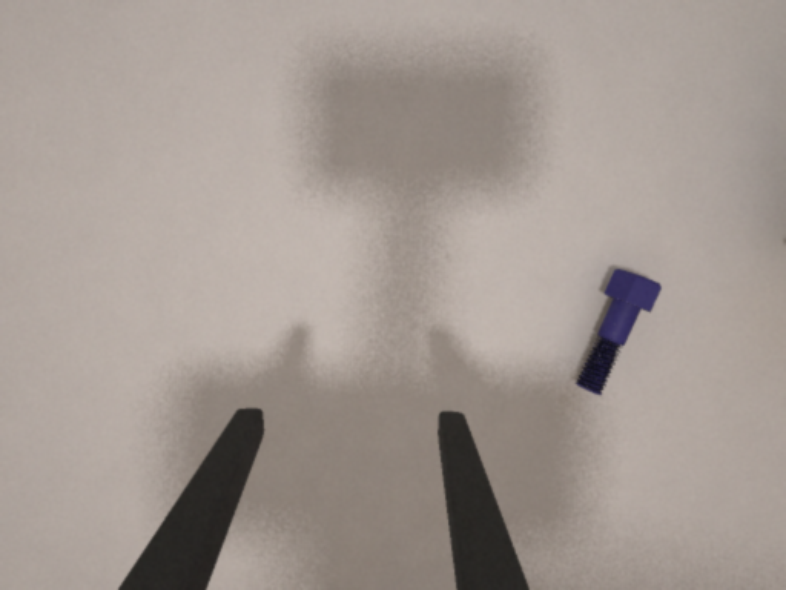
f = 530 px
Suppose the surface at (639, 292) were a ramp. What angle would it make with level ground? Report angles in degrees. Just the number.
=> 2
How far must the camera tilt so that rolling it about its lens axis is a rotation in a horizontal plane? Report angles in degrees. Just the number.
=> 7
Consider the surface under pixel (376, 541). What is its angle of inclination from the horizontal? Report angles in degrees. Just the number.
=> 0
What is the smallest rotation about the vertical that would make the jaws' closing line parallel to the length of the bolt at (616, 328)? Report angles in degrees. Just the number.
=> 69
